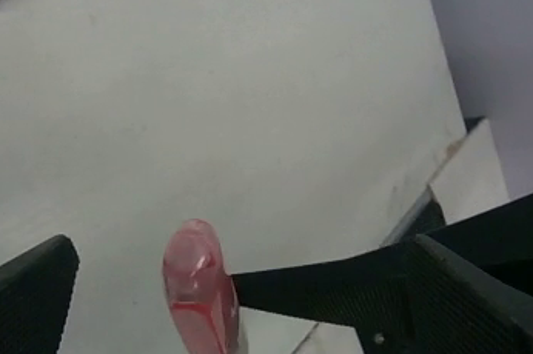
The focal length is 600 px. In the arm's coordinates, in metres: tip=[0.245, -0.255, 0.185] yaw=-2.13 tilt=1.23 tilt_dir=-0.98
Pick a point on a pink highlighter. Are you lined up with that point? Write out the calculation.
Pink highlighter: at (202, 300)
Spot straight below the gripper: (224, 273)
Error right in the picture ~ -0.007 m
Error up in the picture ~ -0.006 m
Picture right, in the arm's axes = (cos(yaw), sin(yaw)) = (cos(-2.13), sin(-2.13)) = (-0.531, -0.848)
Picture up, in the arm's axes = (-sin(yaw), cos(yaw)) = (0.848, -0.531)
Move = error right * picture right + error up * picture up = -0.007 * (-0.531, -0.848) + (-0.006) * (0.848, -0.531) = (-0.001, 0.009) m
Target = tip + move = (0.245, -0.255) + (-0.001, 0.009) = (0.244, -0.246) m
Distance to move = sqrt((-0.001)**2 + 0.009**2) = 0.009 m
Lined up (within 0.02 m)? 0.009 < 0.02, so yes
